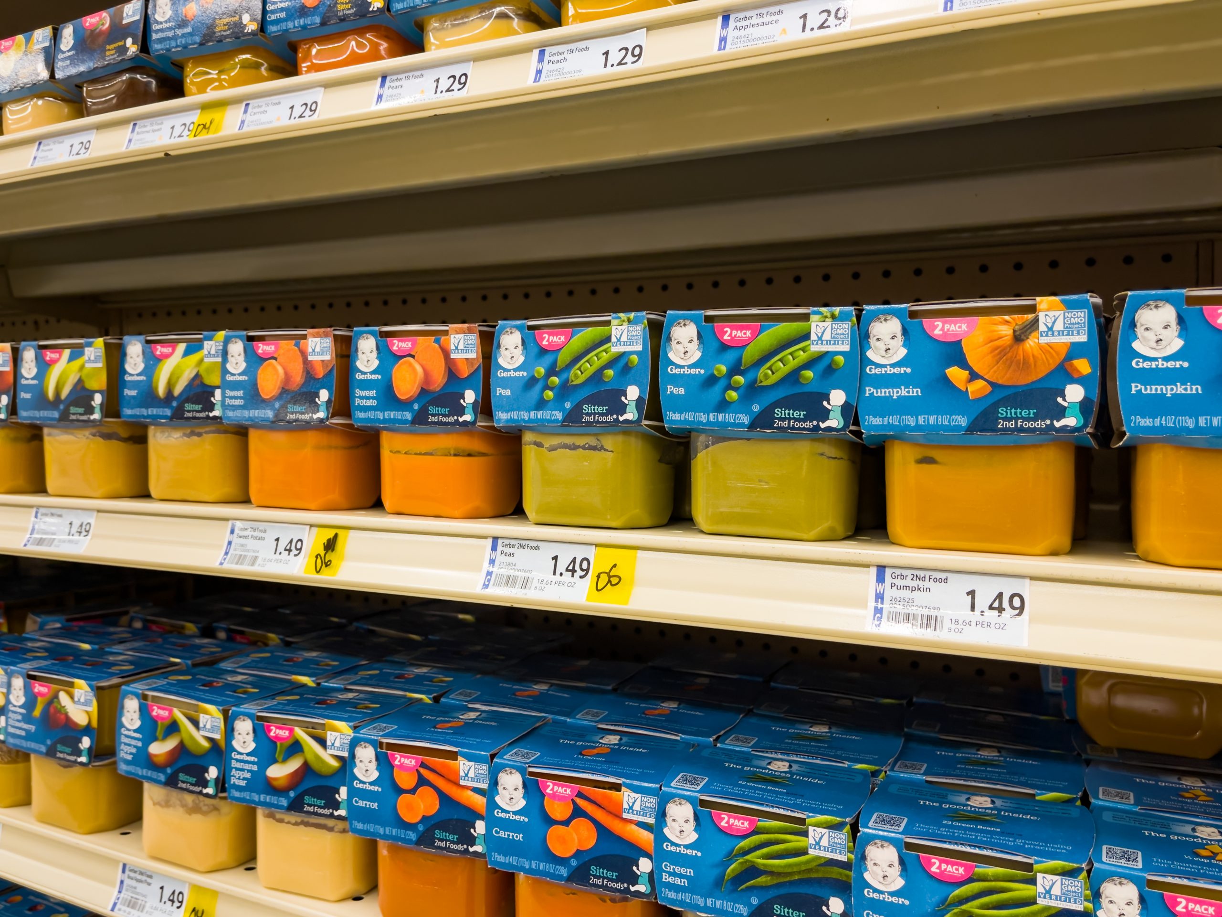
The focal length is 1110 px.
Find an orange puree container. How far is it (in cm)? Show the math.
Location: (451, 474)
Opposite edges: (382, 472), (521, 474)
Apparent size = sqrt((521 - 382)^2 + (474 - 472)^2) = 139 px
Physical size: about 5.5 cm
Distance = focal length * physical size / apparent size = 1110 * 5.5 / 139 = 43.9 cm
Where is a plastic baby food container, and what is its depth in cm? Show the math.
Location: (980, 417)
Opposite edges: (975, 549), (987, 300)
Apparent size = sqrt((987 - 975)^2 + (549 - 300)^2) = 249 px
Physical size: about 7.8 cm
Distance = focal length * physical size / apparent size = 1110 * 7.8 / 249 = 34.8 cm
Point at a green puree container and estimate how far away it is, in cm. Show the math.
Location: (775, 487)
Opposite edges: (692, 483), (857, 490)
Apparent size = sqrt((857 - 692)^2 + (490 - 483)^2) = 165 px
Physical size: about 5.7 cm
Distance = focal length * physical size / apparent size = 1110 * 5.7 / 165 = 38.3 cm
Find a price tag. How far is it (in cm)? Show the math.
Location: (950, 605)
Opposite edges: (870, 598), (1030, 613)
Apparent size = sqrt((1030 - 870)^2 + (613 - 598)^2) = 161 px
Physical size: about 4.9 cm
Distance = focal length * physical size / apparent size = 1110 * 4.9 / 161 = 33.8 cm
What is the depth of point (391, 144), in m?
0.43
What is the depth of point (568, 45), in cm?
38.8
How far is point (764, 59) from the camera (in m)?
0.35
